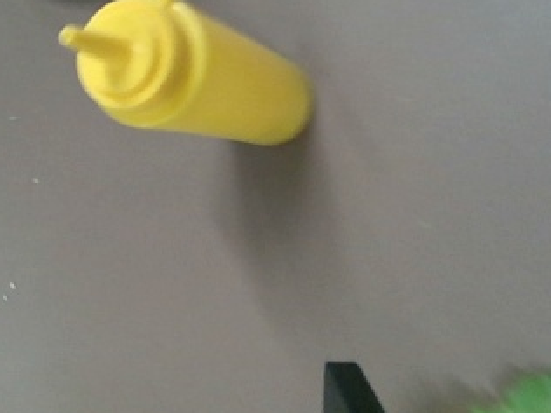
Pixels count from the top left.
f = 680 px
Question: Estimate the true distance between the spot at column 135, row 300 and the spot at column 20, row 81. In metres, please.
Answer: 0.162 metres

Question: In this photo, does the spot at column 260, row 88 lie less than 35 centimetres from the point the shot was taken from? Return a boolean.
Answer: True

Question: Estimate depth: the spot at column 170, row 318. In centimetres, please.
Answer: 37.6 centimetres

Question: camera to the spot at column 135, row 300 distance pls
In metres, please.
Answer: 0.383 metres

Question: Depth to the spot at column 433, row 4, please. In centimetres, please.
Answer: 33.0 centimetres

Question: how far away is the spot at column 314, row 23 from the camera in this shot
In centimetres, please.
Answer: 35.0 centimetres

